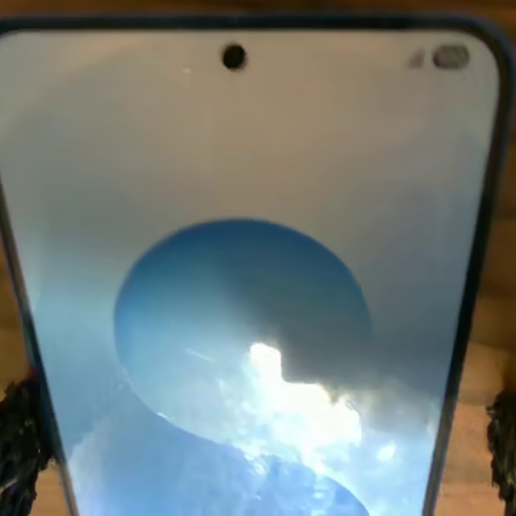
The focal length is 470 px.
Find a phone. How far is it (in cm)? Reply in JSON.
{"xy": [242, 162], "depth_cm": 6.8}
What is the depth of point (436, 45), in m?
0.065
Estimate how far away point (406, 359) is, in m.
0.081
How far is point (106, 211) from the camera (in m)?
0.070
